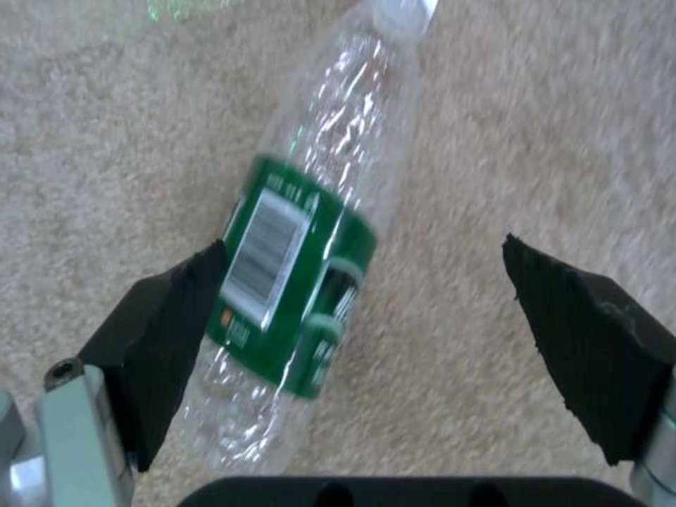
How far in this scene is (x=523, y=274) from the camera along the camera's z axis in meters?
0.110

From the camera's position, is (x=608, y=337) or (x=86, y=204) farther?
(x=86, y=204)

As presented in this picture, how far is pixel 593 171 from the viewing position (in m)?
0.189

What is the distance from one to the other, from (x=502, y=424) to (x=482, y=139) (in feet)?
0.381

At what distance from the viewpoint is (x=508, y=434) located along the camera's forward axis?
18.0 centimetres

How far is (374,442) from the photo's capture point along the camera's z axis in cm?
17.9

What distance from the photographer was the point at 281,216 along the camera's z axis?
132 millimetres

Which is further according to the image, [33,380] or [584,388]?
[33,380]

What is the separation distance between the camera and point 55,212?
0.601 feet

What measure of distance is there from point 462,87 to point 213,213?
0.481 ft

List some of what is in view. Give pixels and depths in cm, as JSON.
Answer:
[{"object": "bottle", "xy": [303, 274], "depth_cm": 13.0}]

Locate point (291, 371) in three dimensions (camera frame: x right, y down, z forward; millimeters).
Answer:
(-18, 34, 131)

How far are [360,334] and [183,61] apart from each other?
148 millimetres

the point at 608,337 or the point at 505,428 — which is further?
the point at 505,428

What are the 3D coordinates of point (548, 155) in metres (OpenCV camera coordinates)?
(0.117, -0.041, 0.190)

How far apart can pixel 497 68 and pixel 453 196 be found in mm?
61

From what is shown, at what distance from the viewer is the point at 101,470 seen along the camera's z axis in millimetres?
57

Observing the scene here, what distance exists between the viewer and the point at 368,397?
18.1 cm
